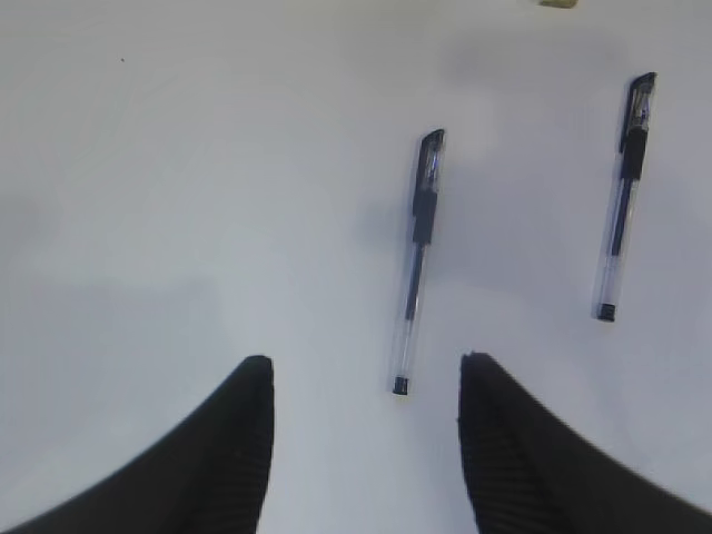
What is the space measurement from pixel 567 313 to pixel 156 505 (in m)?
0.28

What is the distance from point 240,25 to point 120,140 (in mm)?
101

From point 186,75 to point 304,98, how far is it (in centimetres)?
7.2

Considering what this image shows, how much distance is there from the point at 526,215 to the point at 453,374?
0.10m

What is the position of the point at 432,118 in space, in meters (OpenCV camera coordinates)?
(0.045, -0.078, 0.326)

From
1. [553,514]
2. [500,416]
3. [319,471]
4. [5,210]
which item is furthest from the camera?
[5,210]

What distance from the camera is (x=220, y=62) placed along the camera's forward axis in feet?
1.09

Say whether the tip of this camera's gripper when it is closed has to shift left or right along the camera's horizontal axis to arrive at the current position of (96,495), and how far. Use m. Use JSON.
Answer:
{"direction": "left", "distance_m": 0.035}

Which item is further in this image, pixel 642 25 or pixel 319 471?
pixel 642 25

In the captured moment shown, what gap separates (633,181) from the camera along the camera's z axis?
317 mm

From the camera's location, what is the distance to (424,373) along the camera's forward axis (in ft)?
0.97

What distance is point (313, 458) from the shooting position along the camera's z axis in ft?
0.94

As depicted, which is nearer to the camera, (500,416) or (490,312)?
(500,416)

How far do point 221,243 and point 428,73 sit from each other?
0.523ft

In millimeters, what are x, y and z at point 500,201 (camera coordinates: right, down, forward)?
(83, -27, 317)

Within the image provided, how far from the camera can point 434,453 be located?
28.8 centimetres

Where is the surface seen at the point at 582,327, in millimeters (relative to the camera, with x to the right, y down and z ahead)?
(124, 43, 303)

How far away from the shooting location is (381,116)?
1.070 feet

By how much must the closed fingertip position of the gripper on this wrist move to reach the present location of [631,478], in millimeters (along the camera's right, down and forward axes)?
(34, -1, -47)

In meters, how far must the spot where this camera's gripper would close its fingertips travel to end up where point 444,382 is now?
0.18

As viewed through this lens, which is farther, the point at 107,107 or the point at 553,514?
the point at 107,107

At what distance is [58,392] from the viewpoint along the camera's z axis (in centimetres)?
29.2

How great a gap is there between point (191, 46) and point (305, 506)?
0.27 meters

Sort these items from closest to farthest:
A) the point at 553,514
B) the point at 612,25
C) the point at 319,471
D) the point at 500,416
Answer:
1. the point at 553,514
2. the point at 500,416
3. the point at 319,471
4. the point at 612,25

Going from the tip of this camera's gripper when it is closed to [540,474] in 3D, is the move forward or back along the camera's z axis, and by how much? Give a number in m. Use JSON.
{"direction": "back", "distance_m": 0.046}

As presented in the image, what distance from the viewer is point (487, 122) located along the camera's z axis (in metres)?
0.33

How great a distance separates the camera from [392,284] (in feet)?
1.00
